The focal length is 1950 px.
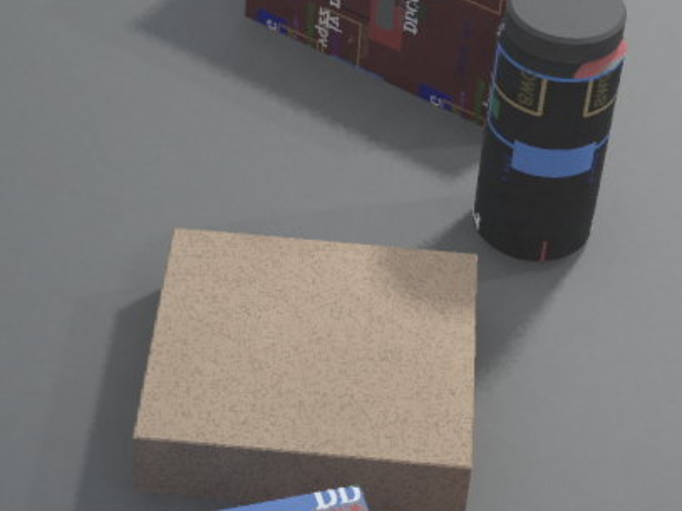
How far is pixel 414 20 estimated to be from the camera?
1035 millimetres

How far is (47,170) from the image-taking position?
100.8 centimetres

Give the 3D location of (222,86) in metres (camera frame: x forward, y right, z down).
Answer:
(1.065, -0.065, -0.093)

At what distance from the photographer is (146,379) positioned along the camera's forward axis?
2.811 feet

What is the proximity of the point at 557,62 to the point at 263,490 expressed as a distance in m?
0.234

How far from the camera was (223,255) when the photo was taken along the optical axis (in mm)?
916

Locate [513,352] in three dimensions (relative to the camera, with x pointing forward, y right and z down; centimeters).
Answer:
(93.2, 8.2, 4.6)

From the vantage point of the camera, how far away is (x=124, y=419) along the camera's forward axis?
0.888 m

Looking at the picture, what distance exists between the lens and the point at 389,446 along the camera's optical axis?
837 mm

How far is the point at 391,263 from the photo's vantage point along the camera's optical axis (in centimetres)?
91.8

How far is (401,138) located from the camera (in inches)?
41.00

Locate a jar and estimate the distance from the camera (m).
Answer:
[548,114], 0.905 m
